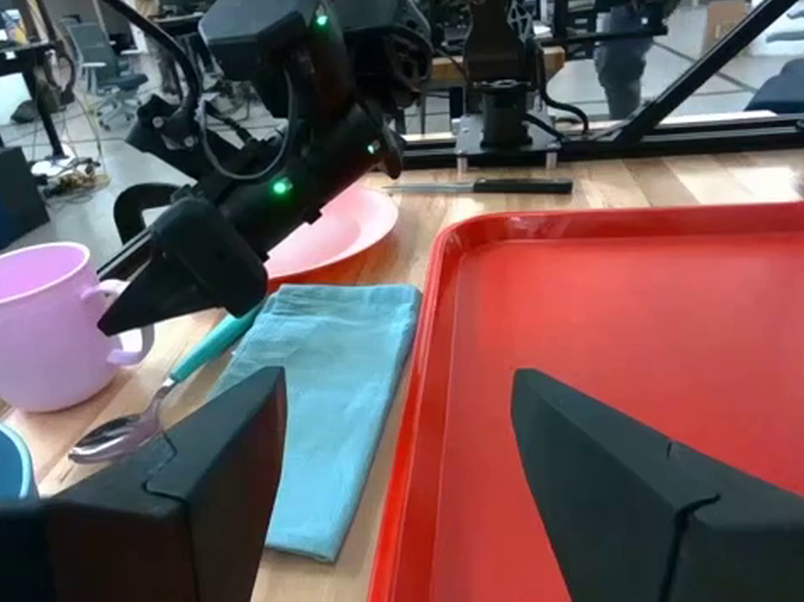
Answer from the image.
Would the centre of the photo get closer to the tray @ (x=694, y=331) if the tray @ (x=694, y=331) were nudged slightly rightward? -> no
Would turning the camera right reduce the error in centring the spoon @ (x=151, y=407)? -> no
